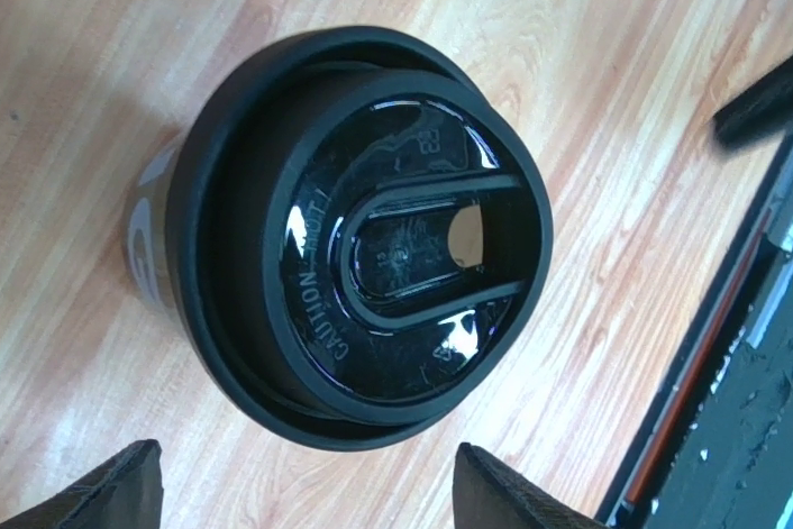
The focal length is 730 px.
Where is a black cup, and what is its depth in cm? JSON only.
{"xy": [342, 236], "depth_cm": 13.6}
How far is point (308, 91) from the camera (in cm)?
13.6
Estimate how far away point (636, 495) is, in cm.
39.0
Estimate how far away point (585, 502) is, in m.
0.359
